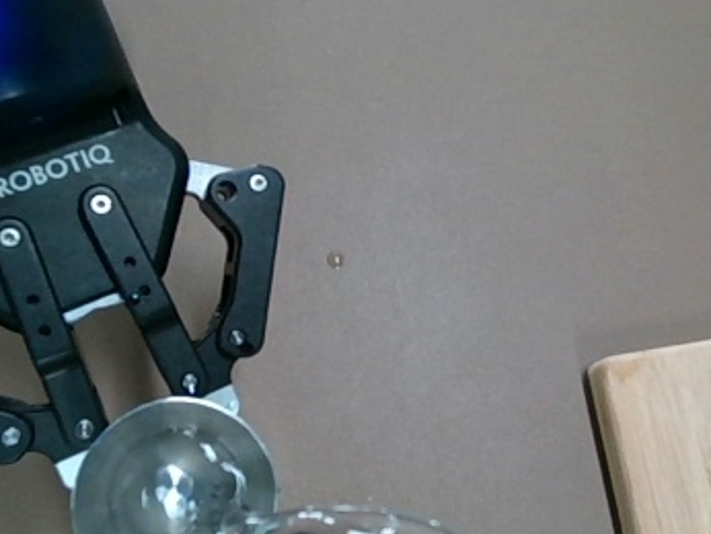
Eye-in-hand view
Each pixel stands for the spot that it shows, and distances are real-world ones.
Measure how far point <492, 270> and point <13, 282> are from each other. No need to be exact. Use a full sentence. The vector from point <492, 270> to point <13, 282> has a length of 21cm.
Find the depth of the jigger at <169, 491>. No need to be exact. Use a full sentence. The distance between the lens and the jigger at <169, 491> is 20cm.
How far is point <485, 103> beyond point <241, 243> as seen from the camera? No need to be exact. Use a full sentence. The depth of point <485, 103> exceeds that of point <241, 243> by 15cm.
